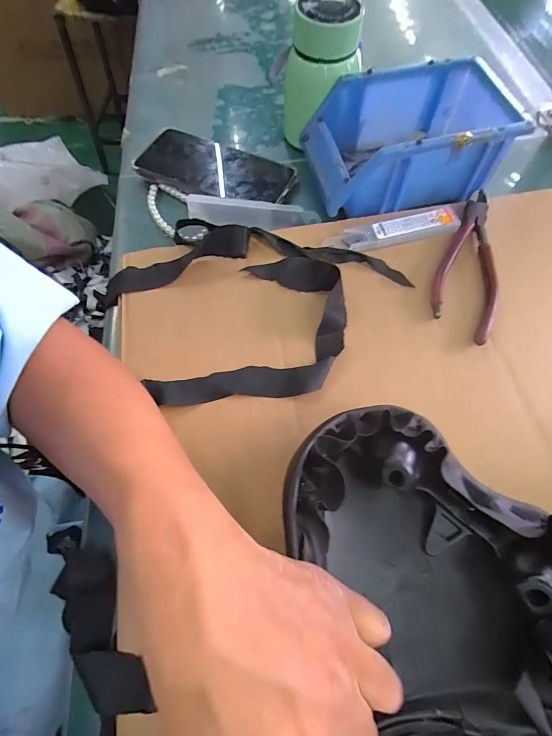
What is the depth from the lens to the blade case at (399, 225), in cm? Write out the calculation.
Edge pixels: (322, 246), (457, 215)
True span across the view ≈ 12.8 cm
Span in pixels = √((457 − 322)² + (246 − 215)²) = 139 px
Focal length ≈ 360 px
Distance = focal length × true span / span in pixels = 360 × 12.8 / 139 = 33.2 cm
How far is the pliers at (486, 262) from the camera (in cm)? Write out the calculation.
Edge pixels: (482, 191), (479, 345)
True span across the view ≈ 13.8 cm
Span in pixels = √((482 − 479)² + (345 − 191)²) = 154 px
Distance = focal length × true span / span in pixels = 360 × 13.8 / 154 = 32.3 cm
